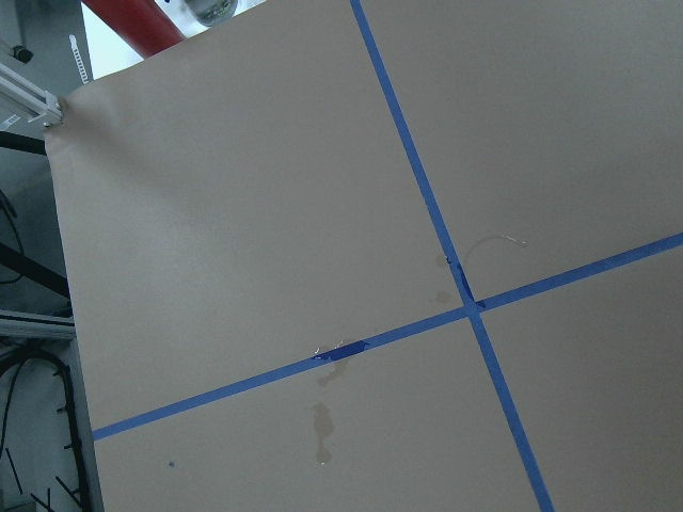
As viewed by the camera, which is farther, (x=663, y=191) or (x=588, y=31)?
(x=588, y=31)

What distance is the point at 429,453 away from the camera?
422 millimetres

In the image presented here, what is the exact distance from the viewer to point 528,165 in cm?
45.0

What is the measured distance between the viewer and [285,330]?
1.561 feet

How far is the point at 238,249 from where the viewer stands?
0.506m

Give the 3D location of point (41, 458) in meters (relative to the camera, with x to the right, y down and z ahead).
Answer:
(-0.843, 0.559, 1.382)

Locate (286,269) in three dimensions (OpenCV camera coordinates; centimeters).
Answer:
(-5.5, 1.0, 48.8)

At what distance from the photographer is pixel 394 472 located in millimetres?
426

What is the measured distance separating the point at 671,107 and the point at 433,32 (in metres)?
0.228

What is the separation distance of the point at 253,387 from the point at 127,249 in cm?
21.0

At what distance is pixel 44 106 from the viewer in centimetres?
56.7

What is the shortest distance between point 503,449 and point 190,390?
293mm

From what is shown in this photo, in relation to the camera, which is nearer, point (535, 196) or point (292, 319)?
point (535, 196)

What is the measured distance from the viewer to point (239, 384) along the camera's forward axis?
1.563ft

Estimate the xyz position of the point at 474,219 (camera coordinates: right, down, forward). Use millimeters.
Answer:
(120, -36, 452)

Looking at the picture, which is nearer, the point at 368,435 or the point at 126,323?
the point at 368,435

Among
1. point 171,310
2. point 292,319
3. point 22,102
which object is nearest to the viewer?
point 292,319

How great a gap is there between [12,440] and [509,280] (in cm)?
155.6

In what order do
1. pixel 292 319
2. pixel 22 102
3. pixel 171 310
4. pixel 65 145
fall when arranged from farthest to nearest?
pixel 65 145
pixel 22 102
pixel 171 310
pixel 292 319

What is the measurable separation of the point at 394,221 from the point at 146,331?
0.910 feet

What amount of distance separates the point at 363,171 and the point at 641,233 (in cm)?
25.0

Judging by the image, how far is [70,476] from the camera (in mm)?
1348

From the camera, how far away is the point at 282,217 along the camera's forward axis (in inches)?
19.71
